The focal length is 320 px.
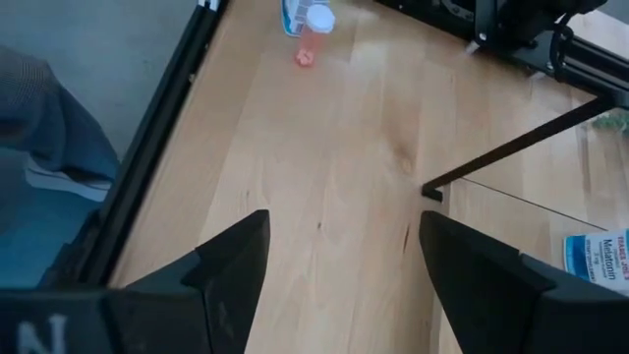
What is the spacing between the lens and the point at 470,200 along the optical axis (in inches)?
11.27

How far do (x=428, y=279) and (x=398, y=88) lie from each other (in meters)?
0.211

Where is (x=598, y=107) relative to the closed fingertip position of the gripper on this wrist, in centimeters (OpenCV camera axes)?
(14.8, -5.6, 6.6)

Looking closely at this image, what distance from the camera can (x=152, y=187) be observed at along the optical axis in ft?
0.861

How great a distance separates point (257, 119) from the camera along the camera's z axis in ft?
1.008

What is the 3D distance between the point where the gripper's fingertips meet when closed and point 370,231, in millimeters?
199

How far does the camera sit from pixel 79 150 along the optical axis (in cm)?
72.5

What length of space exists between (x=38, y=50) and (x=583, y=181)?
1.473m

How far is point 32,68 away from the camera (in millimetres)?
520

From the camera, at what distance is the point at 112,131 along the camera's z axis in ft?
3.414

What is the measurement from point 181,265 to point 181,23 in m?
1.407

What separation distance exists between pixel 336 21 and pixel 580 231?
34.1 centimetres

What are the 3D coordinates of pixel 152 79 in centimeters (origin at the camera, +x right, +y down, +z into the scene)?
(-57.4, -34.5, 113.5)

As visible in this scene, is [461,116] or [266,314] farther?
[461,116]

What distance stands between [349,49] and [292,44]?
0.221 feet

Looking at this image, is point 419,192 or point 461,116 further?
point 461,116

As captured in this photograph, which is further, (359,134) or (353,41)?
(353,41)

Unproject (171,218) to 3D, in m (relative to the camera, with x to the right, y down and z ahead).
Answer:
(-0.115, 0.035, 0.258)

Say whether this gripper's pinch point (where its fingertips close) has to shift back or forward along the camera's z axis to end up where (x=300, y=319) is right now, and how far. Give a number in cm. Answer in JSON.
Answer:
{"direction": "forward", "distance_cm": 15.0}

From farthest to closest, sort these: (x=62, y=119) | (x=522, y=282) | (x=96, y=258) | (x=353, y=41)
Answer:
(x=62, y=119)
(x=353, y=41)
(x=96, y=258)
(x=522, y=282)

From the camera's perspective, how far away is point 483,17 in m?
0.412

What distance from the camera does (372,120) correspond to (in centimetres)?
34.3

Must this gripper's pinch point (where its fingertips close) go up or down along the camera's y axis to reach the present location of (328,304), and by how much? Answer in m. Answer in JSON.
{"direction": "down", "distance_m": 0.091}

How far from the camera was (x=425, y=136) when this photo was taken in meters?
0.356

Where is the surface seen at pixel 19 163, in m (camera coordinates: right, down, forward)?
(-0.831, -0.033, 0.893)

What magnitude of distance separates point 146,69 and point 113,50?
0.130m

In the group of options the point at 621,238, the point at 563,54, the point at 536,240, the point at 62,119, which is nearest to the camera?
the point at 621,238
